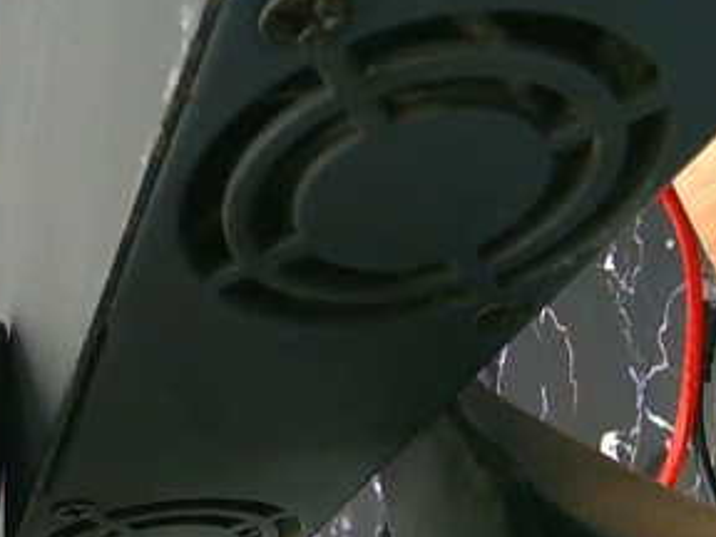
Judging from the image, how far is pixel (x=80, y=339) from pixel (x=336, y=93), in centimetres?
3.6cm.

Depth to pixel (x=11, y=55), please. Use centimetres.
14.9cm.

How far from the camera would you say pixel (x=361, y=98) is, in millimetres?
63mm.

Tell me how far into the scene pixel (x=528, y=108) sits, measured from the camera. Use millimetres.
69mm.

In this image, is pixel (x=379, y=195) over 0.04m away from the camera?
Yes.

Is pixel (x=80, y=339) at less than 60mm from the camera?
No.

